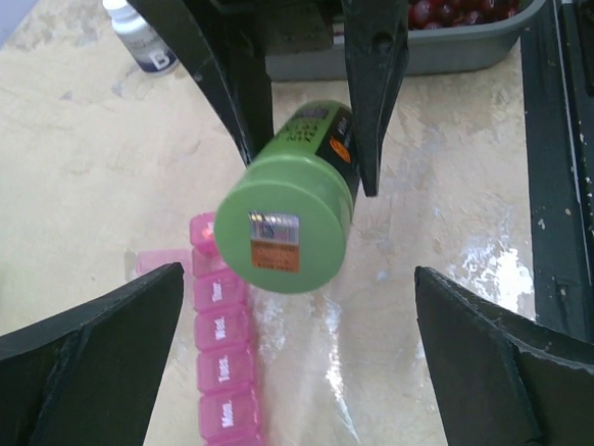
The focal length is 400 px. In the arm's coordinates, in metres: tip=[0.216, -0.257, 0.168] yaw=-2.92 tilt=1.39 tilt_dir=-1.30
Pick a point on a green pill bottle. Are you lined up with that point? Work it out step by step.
Green pill bottle: pixel (283, 223)
Where the gripper would land if lowered vertically: (298, 279)
Gap right in the image ≈ 0.000 m
Gap up in the image ≈ 0.013 m
Image right, in the arm's axes = (cos(yaw), sin(yaw)) = (cos(-2.92), sin(-2.92)) = (-0.976, -0.220)
Image up, in the arm's axes = (-sin(yaw), cos(yaw)) = (0.220, -0.976)
Move = gap right · image right + gap up · image up = 0.000 · (-0.976, -0.220) + 0.013 · (0.220, -0.976) = (0.003, -0.013) m
Target = tip + move = (0.216, -0.257) + (0.003, -0.013) = (0.219, -0.270) m
Length of the move = √(0.003² + (-0.013)²) = 0.013 m
Lined up (within 0.02 m)? 0.013 < 0.02, so yes
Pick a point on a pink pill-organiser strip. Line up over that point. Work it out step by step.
Pink pill-organiser strip: pixel (230, 409)
Where the gripper would land if lowered vertically: (298, 279)
Gap right in the image ≈ -0.080 m
Gap up in the image ≈ -0.032 m
Image right, in the arm's axes = (cos(yaw), sin(yaw)) = (cos(-2.92), sin(-2.92)) = (-0.976, -0.220)
Image up, in the arm's axes = (-sin(yaw), cos(yaw)) = (0.220, -0.976)
Move = gap right · image right + gap up · image up = -0.080 · (-0.976, -0.220) + (-0.032) · (0.220, -0.976) = (0.071, 0.049) m
Target = tip + move = (0.216, -0.257) + (0.071, 0.049) = (0.287, -0.208) m
Length of the move = √(0.071² + 0.049²) = 0.086 m
Lined up already (within 0.02 m)? 0.086 ≥ 0.02, so no
